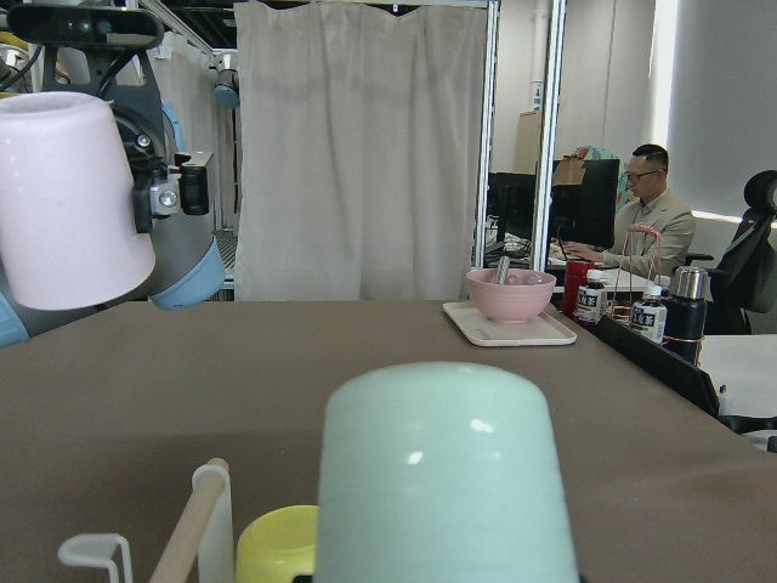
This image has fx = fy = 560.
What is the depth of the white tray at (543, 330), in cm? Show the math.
True span: about 25.1 cm
Edges: (453, 321), (576, 337)
Span in pixels = sqrt((576 - 453)^2 + (337 - 321)^2) = 124 px
Distance from the camera = focal length * true span / span in pixels = 560 * 25.1 / 124 = 113.4 cm
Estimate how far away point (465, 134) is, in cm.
190.4
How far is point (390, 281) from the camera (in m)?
2.012
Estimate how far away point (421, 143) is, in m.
1.914
